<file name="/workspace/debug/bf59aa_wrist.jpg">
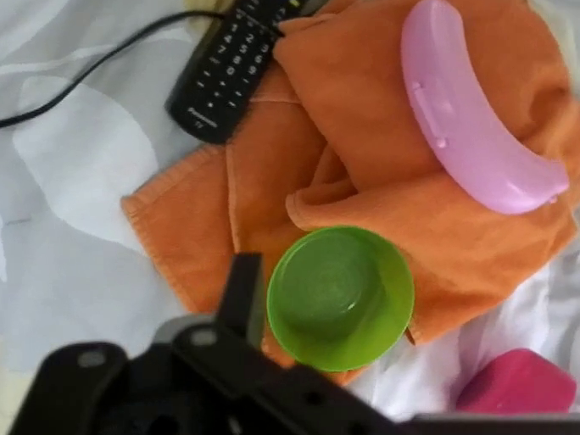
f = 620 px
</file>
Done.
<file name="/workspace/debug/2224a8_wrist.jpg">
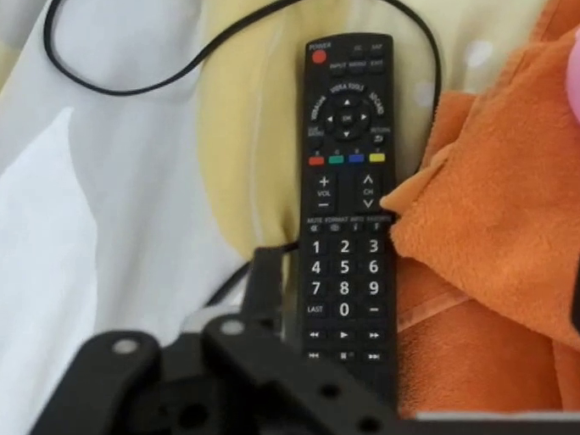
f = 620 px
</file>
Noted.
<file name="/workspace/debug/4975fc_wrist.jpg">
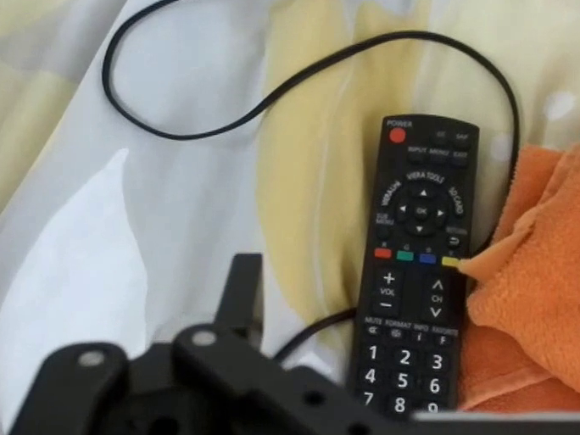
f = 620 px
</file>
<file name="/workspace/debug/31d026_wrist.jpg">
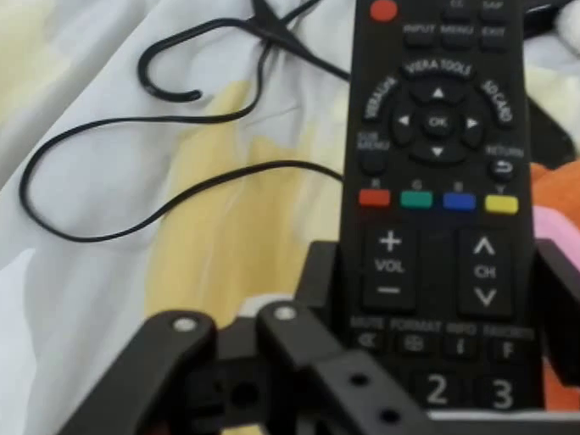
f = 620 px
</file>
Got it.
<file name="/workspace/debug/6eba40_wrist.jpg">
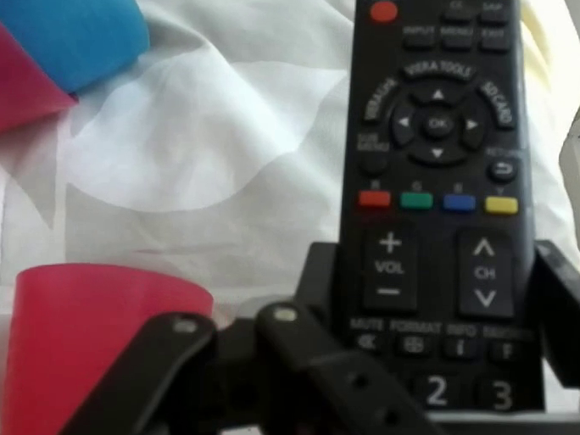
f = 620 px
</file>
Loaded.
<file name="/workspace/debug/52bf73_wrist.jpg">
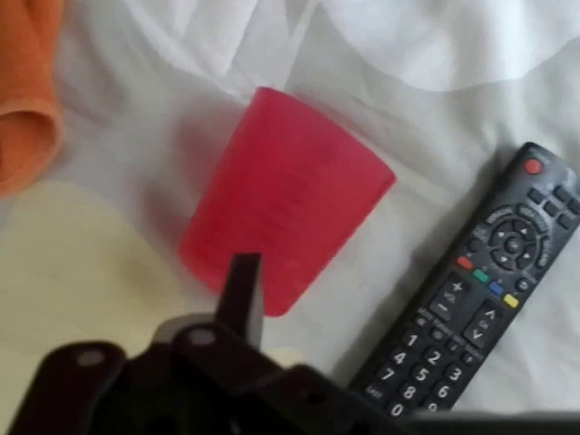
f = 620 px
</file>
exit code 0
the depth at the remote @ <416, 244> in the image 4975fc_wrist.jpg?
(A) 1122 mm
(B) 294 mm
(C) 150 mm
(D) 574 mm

(B)

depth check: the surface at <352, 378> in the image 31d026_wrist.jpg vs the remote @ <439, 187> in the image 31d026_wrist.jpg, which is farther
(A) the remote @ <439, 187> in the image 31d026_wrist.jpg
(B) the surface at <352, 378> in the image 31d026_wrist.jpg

(A)

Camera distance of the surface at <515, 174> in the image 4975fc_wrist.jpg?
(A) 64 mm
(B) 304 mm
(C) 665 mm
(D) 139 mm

(B)

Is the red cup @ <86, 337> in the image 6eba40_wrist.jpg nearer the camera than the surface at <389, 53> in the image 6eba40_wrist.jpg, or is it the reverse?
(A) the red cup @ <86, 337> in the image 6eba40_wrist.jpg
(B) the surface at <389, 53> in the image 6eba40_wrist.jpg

(B)

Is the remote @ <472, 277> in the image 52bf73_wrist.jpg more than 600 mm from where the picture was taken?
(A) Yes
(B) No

(B)

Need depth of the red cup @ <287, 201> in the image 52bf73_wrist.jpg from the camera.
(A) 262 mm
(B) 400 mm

(A)

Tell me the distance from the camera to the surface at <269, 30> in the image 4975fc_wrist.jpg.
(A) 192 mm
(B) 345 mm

(B)

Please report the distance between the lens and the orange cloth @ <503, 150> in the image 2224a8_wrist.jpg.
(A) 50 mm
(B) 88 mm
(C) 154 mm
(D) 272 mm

(D)

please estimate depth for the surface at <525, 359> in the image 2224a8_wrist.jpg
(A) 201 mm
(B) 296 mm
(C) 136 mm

(B)

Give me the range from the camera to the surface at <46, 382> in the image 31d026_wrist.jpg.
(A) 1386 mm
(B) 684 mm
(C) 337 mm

(C)

